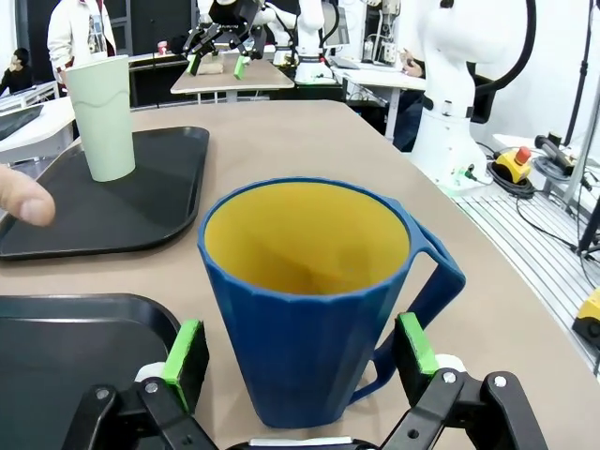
pixel (312, 11) z distance from camera:
147.6 centimetres
more distant of pixel (571, 171) / pixel (429, 181):
pixel (571, 171)
pixel (474, 195) camera range:
69.4 centimetres
lens-to-pixel (350, 235) distance:
15.1 centimetres
